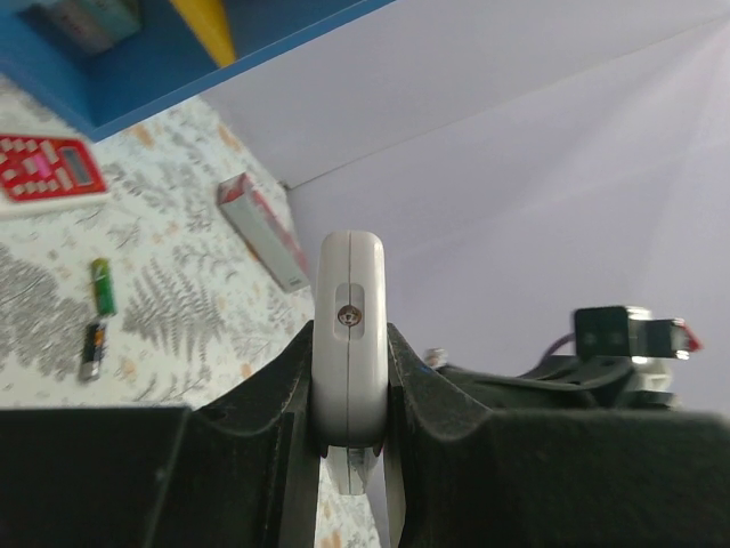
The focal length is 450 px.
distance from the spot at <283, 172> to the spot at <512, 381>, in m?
0.815
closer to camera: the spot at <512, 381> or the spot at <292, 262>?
spot at <512, 381>
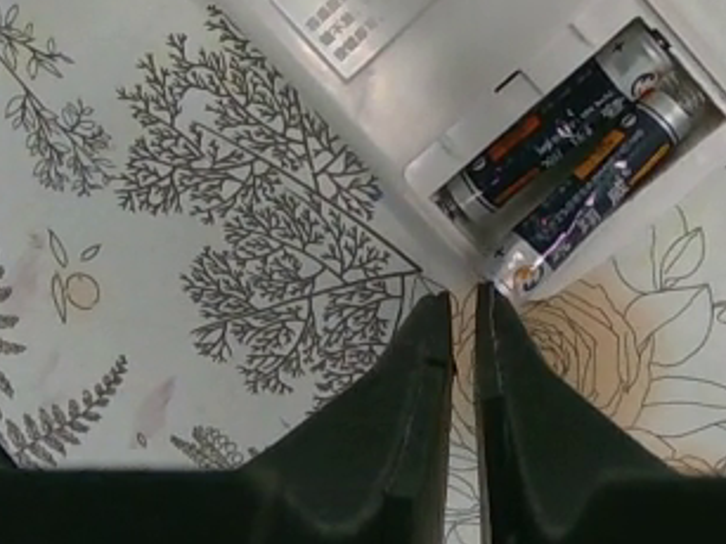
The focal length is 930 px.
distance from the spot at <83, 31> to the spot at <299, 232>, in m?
0.053
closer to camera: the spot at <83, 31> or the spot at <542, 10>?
spot at <542, 10>
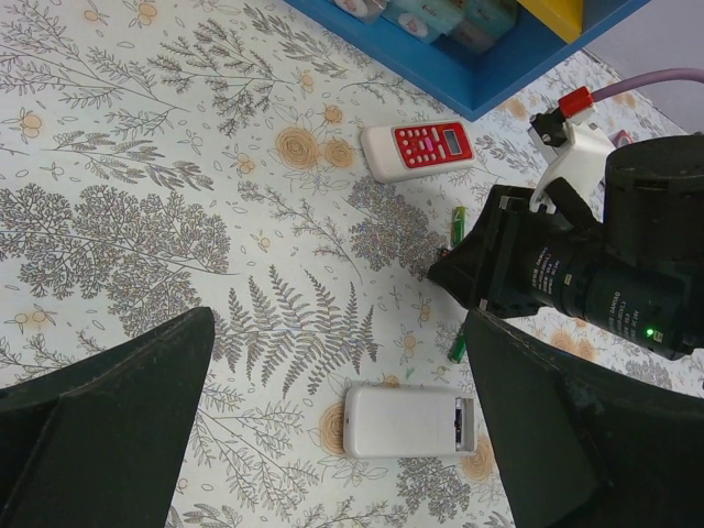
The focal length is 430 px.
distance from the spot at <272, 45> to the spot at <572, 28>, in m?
0.260
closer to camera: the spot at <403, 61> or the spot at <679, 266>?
spot at <679, 266>
